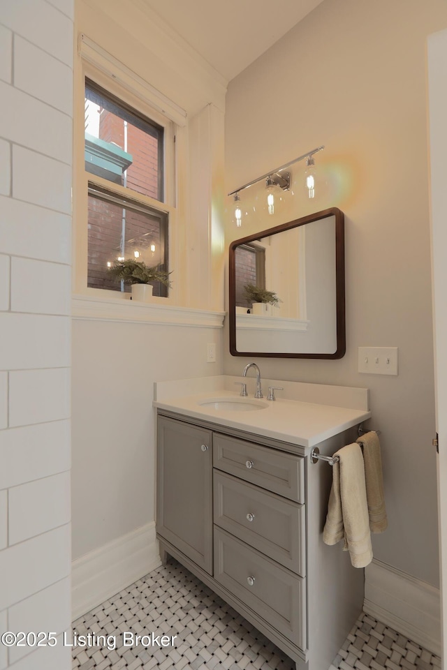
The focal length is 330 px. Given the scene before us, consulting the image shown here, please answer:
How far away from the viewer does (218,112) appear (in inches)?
85.7

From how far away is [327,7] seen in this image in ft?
5.51

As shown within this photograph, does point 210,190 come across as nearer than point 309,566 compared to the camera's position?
No

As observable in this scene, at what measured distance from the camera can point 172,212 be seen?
2.18 meters

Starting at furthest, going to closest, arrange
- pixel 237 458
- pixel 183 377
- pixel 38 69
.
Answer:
pixel 183 377 > pixel 237 458 > pixel 38 69

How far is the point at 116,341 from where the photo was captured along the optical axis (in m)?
1.62

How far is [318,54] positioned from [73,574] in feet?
9.12

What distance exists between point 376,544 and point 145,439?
119cm

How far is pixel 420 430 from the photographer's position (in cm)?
133

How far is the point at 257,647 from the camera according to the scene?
4.15 ft

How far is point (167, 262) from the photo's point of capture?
2160mm

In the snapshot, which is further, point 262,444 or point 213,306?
point 213,306

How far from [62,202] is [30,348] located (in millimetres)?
238

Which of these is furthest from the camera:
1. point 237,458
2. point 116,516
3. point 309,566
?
point 116,516

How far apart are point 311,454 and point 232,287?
4.02 ft

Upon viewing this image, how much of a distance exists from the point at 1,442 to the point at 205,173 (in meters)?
2.09

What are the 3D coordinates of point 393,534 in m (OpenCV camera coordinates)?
(0.73, 0.85, 1.40)

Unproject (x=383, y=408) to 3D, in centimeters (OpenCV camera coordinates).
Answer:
(70, 32, 143)

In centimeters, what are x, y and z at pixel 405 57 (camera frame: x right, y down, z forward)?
(77, -118, 138)

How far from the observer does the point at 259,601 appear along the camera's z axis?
1.22 meters

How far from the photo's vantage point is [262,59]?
1.99 m

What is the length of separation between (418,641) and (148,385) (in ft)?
5.15
